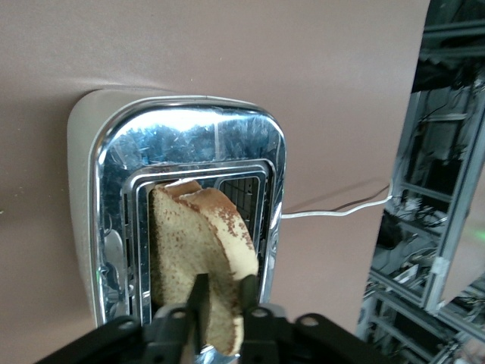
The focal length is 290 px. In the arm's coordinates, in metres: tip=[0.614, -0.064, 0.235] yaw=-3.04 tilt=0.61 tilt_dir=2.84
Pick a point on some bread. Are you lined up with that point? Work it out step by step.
Bread: at (198, 243)
Spot straight below the gripper: (225, 290)
Gap right in the image ~ -0.008 m
Gap up in the image ~ 0.028 m
Image right, in the arm's axes = (cos(yaw), sin(yaw)) = (cos(-3.04), sin(-3.04)) = (-0.995, -0.101)
Image up, in the arm's axes = (-sin(yaw), cos(yaw)) = (0.101, -0.995)
Move = gap right * image right + gap up * image up = -0.008 * (-0.995, -0.101) + 0.028 * (0.101, -0.995) = (0.011, -0.027) m
New position = tip + move = (0.614, -0.064) + (0.011, -0.027) = (0.625, -0.091) m
Length of the move = sqrt(0.011**2 + (-0.027)**2) = 0.029 m
Lined up (within 0.02 m)? 0.029 >= 0.02, so no
